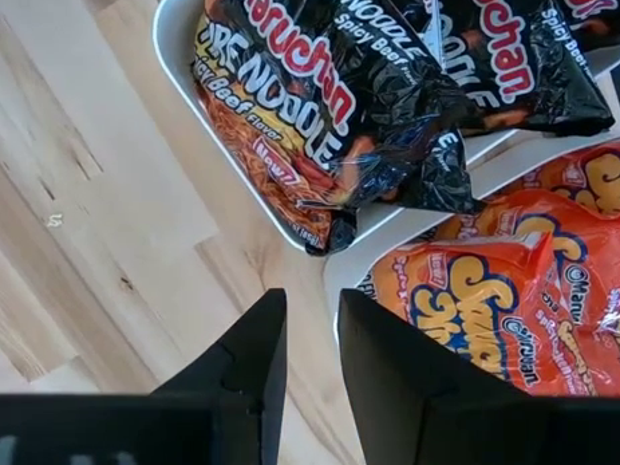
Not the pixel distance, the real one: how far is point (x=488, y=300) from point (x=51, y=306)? 27.1 cm
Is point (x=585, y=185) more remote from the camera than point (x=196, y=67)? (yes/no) yes
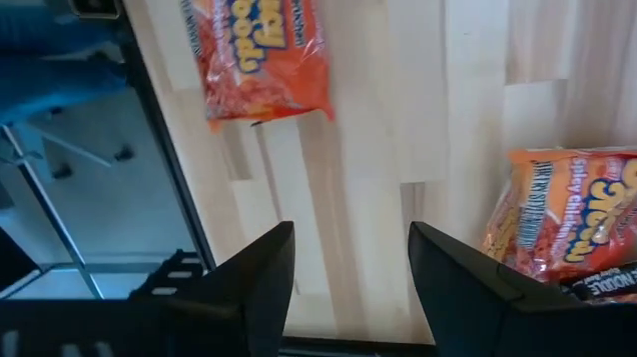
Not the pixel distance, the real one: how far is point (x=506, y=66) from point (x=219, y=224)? 32.8 cm
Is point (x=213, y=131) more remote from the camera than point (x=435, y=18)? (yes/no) yes
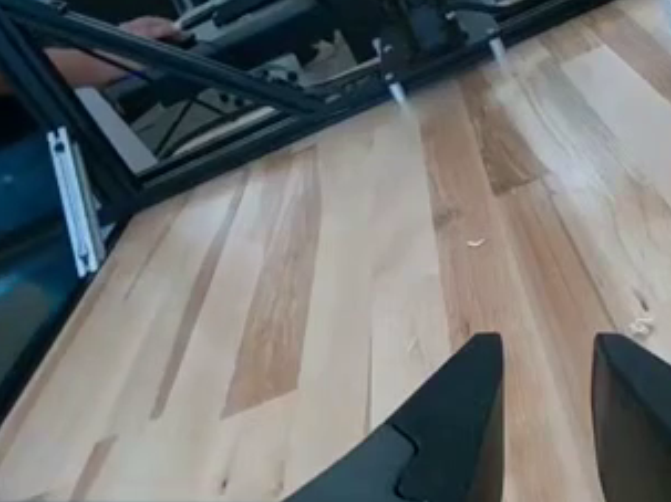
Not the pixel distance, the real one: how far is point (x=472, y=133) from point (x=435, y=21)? 18.3 cm
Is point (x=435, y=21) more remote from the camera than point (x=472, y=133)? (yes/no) yes
